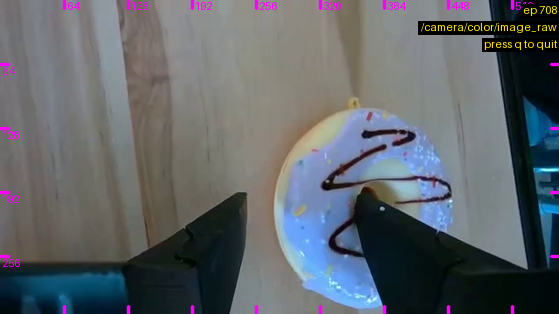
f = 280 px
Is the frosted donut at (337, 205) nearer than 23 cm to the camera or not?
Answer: yes
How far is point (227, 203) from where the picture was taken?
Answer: 9.3 cm
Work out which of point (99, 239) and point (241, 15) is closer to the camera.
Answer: point (99, 239)
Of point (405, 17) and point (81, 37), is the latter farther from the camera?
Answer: no
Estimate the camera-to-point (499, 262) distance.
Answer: 6.2 cm
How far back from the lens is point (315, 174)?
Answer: 10.1 cm
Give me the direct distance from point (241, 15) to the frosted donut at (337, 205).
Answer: 9.3 cm
